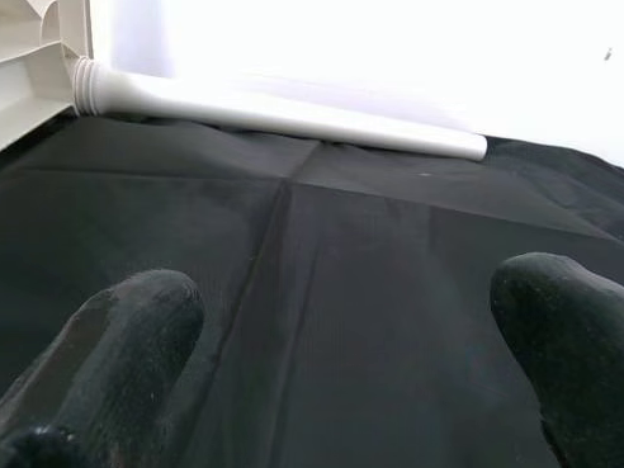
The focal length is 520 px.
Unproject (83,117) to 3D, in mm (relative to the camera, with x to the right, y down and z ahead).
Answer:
(-196, -100, 438)

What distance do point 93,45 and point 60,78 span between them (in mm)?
51

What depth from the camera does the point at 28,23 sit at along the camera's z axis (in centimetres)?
34.9

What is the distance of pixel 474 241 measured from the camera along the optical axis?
0.315m

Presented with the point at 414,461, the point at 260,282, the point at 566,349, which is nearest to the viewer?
the point at 566,349

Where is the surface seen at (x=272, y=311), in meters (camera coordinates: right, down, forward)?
(-0.017, 0.032, 0.217)

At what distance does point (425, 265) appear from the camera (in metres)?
0.276

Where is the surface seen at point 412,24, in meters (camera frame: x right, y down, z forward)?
(0.108, -0.223, 0.549)

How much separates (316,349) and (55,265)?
121 millimetres

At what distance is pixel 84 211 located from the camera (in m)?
0.278

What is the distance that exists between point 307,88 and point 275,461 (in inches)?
19.47

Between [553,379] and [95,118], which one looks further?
[95,118]

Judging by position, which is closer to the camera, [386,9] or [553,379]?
[553,379]

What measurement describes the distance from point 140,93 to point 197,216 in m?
0.249

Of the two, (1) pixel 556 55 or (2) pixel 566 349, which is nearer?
(2) pixel 566 349

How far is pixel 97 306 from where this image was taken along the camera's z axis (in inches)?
3.02

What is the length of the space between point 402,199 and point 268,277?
15.7 cm

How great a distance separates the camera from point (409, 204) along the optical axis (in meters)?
0.357

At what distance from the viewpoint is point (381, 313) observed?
0.227 m

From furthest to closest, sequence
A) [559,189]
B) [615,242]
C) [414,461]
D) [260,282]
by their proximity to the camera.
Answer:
[559,189] → [615,242] → [260,282] → [414,461]

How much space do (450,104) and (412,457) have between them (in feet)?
1.598

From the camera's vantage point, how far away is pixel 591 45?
0.539m

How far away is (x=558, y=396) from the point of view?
80 millimetres
